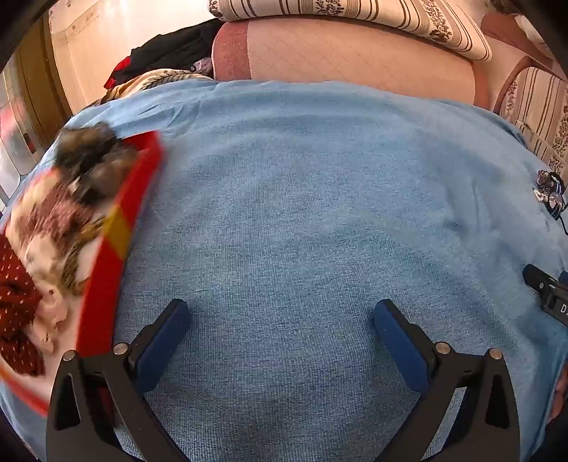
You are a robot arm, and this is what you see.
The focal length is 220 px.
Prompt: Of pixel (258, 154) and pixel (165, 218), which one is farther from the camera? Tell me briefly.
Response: Pixel (258, 154), it's more distant.

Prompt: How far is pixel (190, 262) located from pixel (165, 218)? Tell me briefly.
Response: About 4.8 centimetres apart.

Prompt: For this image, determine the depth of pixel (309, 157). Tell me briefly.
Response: Roughly 18.4 centimetres.

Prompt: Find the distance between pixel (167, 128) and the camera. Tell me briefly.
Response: 23.9 centimetres.

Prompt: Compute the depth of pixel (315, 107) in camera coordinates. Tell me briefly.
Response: The depth is 25.3 centimetres.

